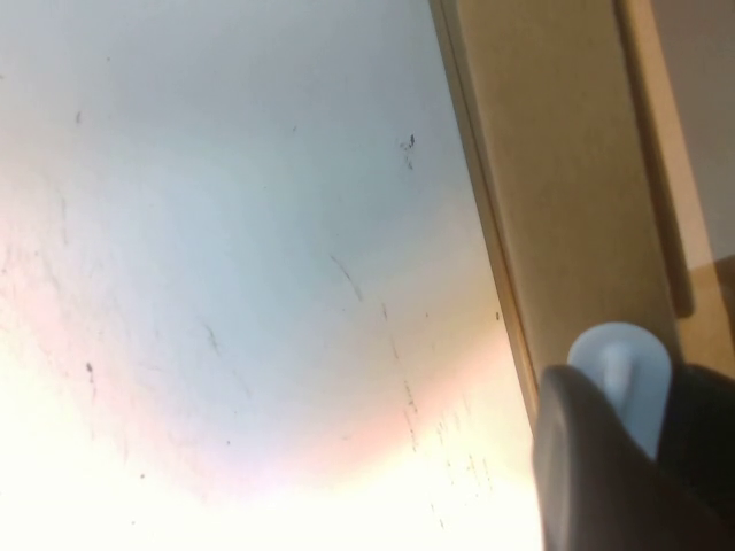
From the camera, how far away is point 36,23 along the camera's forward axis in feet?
0.618

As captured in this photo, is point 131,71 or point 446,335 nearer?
point 131,71

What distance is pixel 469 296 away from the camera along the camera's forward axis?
0.333 metres

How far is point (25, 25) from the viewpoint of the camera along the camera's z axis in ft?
0.612

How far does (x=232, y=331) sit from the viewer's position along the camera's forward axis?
225mm

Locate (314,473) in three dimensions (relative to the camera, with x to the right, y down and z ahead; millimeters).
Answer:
(-16, 67, 246)

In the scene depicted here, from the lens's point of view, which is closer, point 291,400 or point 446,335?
point 291,400

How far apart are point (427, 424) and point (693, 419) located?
20.3cm

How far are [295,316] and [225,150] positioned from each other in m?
0.062

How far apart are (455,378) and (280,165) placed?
13.2 cm

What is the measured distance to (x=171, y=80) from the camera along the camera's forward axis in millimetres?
215

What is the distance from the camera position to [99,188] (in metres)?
0.196

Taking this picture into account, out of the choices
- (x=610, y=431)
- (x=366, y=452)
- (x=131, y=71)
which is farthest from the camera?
(x=366, y=452)

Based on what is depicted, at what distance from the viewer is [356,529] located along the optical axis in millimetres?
259

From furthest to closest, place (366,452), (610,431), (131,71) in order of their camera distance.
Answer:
1. (366,452)
2. (131,71)
3. (610,431)

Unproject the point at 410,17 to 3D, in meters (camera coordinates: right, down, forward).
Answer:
(0.024, -0.121, 0.319)

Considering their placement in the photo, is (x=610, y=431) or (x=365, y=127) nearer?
(x=610, y=431)

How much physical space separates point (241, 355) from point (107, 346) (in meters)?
0.046

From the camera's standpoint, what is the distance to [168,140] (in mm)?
213

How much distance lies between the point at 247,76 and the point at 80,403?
121mm

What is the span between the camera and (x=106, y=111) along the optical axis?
0.656 ft

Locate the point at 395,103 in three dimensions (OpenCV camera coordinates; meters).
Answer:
(0.016, -0.079, 0.304)

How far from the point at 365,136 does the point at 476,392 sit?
0.131 m
